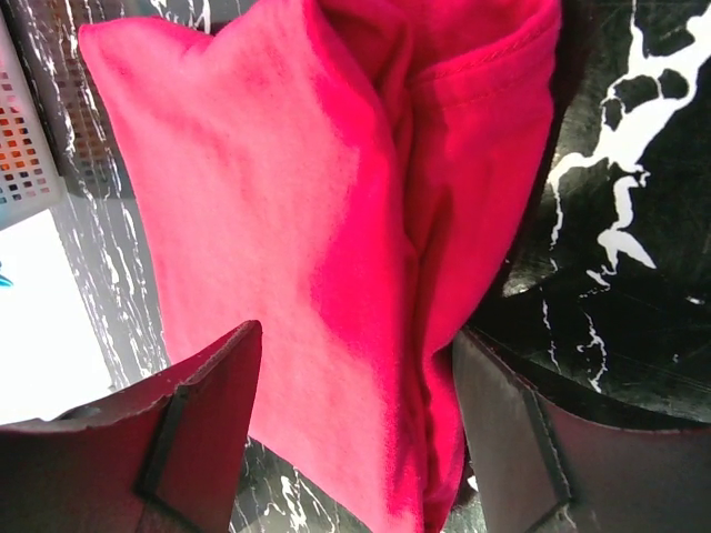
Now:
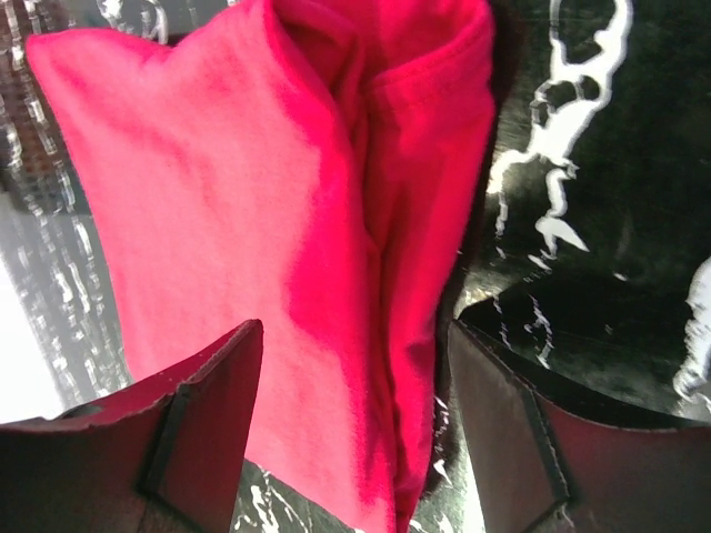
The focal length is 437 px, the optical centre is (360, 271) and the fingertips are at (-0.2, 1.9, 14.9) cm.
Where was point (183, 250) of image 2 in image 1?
[221, 242]
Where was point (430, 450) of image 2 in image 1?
[463, 463]
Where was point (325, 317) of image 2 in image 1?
[357, 323]
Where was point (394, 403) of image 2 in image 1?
[428, 414]
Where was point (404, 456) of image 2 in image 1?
[436, 469]
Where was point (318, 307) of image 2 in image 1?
[350, 311]
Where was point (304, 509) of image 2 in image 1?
[332, 506]
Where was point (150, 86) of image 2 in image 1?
[190, 76]
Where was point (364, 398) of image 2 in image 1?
[396, 411]
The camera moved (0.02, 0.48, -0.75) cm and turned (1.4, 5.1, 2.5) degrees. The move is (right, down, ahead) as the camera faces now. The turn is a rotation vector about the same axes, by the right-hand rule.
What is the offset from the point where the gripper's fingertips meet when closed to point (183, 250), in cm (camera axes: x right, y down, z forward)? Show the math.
In image 1: (221, 242)
Lens distortion: small
Without the rotation = (221, 242) rotated by (-1.4, -5.1, -2.5) degrees = (176, 259)
Disparity in y = 259 − 250 = 9 px, too small to triangulate
Depth by eye ≈ 19.9 cm
Right of the camera = (x − centre x) × depth ÷ focal length = (183 − 360) × 19.9 ÷ 437 = -8.1 cm
Down from the camera = (y − centre y) × depth ÷ focal length = (250 − 271) × 19.9 ÷ 437 = -1.0 cm
From the fingertips = (right, down, depth) − fingertips = (-8.1, -1.0, 19.9) − (-0.2, 1.9, 14.9) = (-7.9, -2.9, 5.0) cm
Between the fingers? no
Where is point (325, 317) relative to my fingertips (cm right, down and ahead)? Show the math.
In image 1: (357, 323)
Lens distortion: small
Without the rotation = (357, 323) rotated by (-1.4, -5.1, -2.5) degrees = (320, 335)
Disparity in y = 335 − 317 = 18 px
Pixels from centre = 335 − 271 = 64 px
Depth = (focal length × move down − pixels from centre × move ahead) ÷ disparity = (437 × 0.48 − 64 × (-0.75)) ÷ 18 = (209.76 − (-48)) ÷ 18 = 257.76 ÷ 18 = 14.3 cm
Right of the camera = (x − centre x) × depth ÷ focal length = (325 − 360) × 14.3 ÷ 437 = -1.1 cm
Down from the camera = (y − centre y) × depth ÷ focal length = (317 − 271) × 14.3 ÷ 437 = 1.5 cm
From the fingertips = (right, down, depth) − fingertips = (-1.1, 1.5, 14.3) − (-0.2, 1.9, 14.9) = (-0.9, -0.4, -0.6) cm
Between the fingers? yes
